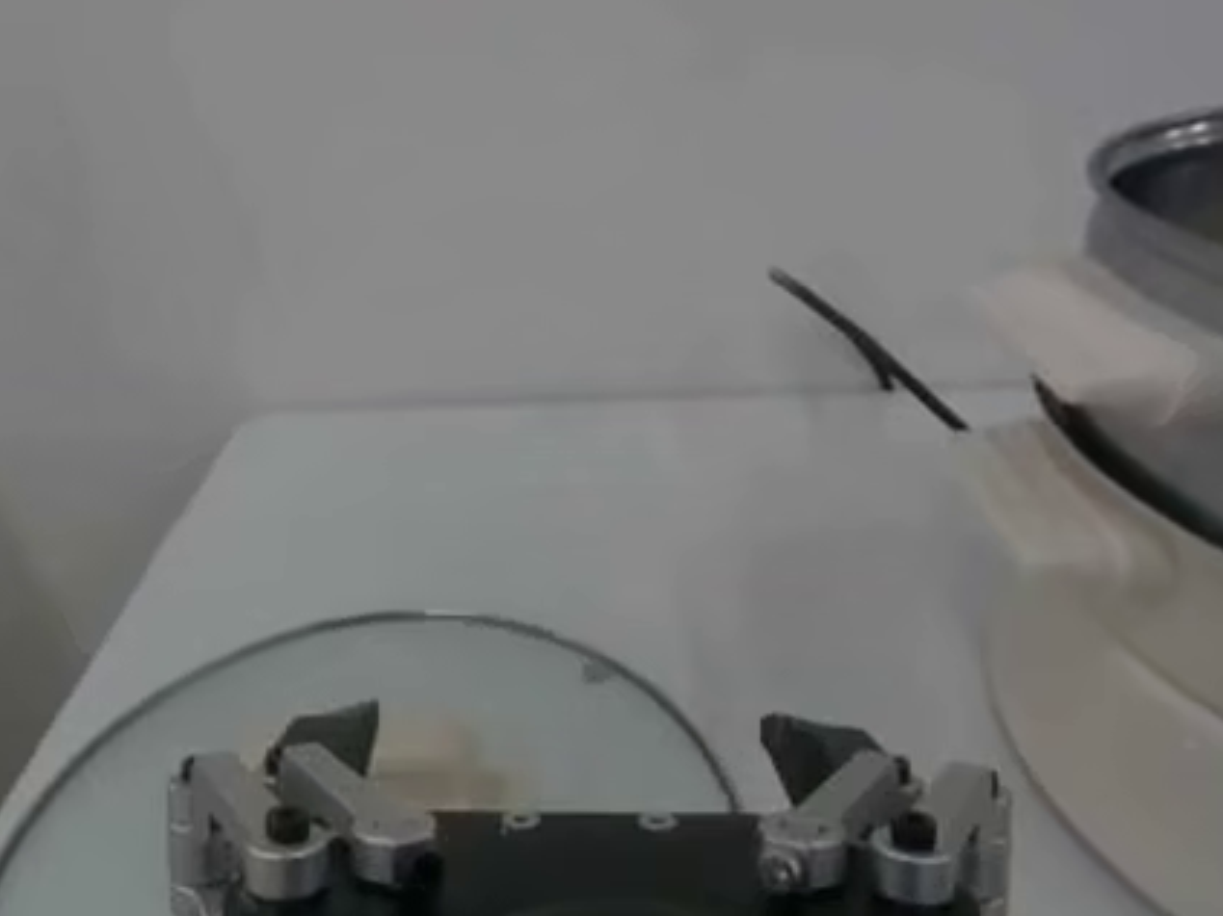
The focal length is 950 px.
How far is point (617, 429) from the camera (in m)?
0.633
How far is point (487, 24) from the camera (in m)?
0.539
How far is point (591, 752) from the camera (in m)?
0.395
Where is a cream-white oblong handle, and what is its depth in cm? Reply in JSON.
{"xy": [1131, 362], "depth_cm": 25.3}
